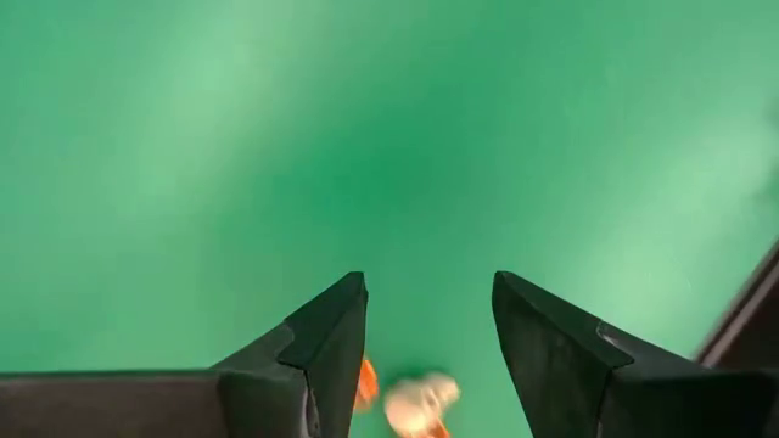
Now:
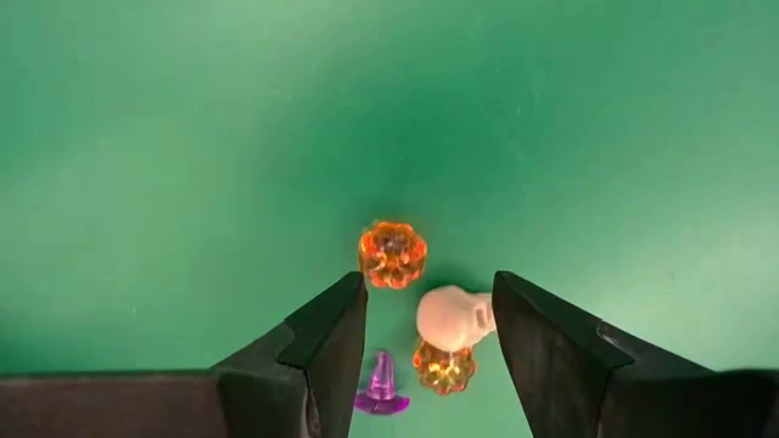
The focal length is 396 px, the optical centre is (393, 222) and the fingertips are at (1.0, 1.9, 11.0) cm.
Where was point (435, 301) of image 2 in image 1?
[393, 404]
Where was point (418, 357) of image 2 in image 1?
out of view
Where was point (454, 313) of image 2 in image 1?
[408, 408]
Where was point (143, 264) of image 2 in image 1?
out of view
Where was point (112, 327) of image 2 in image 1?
out of view
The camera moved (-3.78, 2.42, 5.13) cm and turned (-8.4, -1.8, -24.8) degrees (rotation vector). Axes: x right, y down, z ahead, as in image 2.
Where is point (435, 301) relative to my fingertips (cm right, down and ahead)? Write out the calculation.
Same point in image 1: (393, 404)
Lens distortion: small
With the camera's turn undone = (393, 404) rotated by (8.4, 1.8, 24.8) degrees = (344, 326)
Disparity in x = 344 − 435 = -91 px
Pixels from centre = 344 − 393 = -49 px
Depth = (focal length × move right − pixels from centre × move ahead) / disparity = (396 × (-3.78) − (-49) × 5.13) / (-91) = (-1496.88 − (-251.37)) / (-91) = -1245.51 / (-91) = 13.7 cm
Right of the camera = (x − centre x) × depth / focal length = (435 − 393) × 13.7 / 396 = 1.5 cm
Down from the camera = (y − centre y) × depth / focal length = (301 − 222) × 13.7 / 396 = 2.7 cm
Offset = (right, down, depth) − fingertips = (1.5, 2.7, 13.7) − (1.0, 1.9, 11.0) = (0.5, 0.8, 2.7) cm
Between the fingers? no
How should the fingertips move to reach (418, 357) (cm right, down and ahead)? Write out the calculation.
Same point in image 1: out of view, so can't triangulate
Estimated depth ≈ 14.4 cm
Right of the camera = (x − centre x) × depth / focal length = (418 − 393) × 14.4 / 396 = 0.9 cm
Down from the camera = (y − centre y) × depth / focal length = (357 − 222) × 14.4 / 396 = 4.9 cm
Offset = (right, down, depth) − fingertips = (0.9, 4.9, 14.4) − (1.0, 1.9, 11.0) = (-0.1, 3.0, 3.4) cm
Between the fingers? no
